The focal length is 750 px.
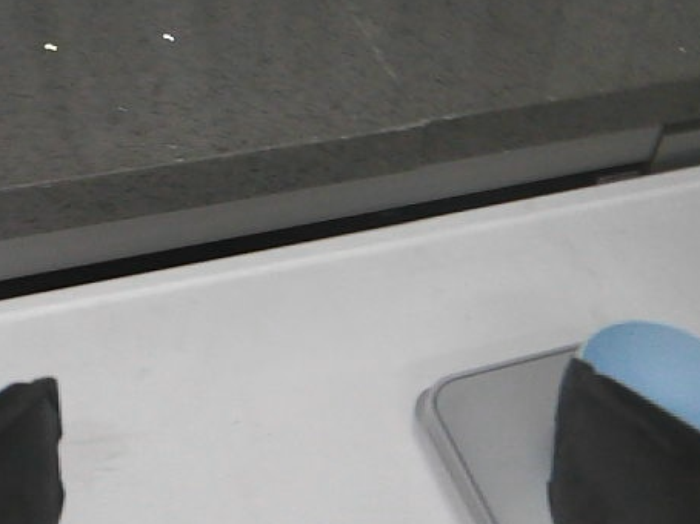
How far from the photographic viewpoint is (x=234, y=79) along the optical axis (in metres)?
0.53

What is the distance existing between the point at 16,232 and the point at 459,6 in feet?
1.28

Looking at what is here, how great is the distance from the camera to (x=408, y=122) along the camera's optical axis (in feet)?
1.66

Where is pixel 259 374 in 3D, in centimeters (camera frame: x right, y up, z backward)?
(-5.7, -7.1, -47.2)

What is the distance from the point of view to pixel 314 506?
0.41 meters

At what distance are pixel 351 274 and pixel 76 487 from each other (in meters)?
0.23

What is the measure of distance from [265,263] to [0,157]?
0.19 meters

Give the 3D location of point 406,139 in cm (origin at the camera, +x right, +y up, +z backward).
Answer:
(3.8, 8.3, -51.1)

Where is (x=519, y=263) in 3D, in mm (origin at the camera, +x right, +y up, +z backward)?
(123, -1, -558)

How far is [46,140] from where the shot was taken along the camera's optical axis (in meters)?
0.47

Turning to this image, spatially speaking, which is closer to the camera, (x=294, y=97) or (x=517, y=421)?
(x=517, y=421)

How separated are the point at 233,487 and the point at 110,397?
3.86 inches

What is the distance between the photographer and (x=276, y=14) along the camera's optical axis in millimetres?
603

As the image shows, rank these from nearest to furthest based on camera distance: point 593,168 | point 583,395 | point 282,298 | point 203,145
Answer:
point 583,395
point 203,145
point 282,298
point 593,168

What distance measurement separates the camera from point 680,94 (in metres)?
0.57

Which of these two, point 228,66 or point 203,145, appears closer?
point 203,145

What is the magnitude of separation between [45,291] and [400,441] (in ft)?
0.86

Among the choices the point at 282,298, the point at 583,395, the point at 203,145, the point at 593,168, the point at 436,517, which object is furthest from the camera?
the point at 593,168

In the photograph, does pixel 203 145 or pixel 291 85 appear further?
pixel 291 85

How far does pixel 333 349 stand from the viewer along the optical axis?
48.9cm

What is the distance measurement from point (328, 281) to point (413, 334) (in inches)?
2.83

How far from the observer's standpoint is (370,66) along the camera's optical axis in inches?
21.79

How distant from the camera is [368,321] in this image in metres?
0.51
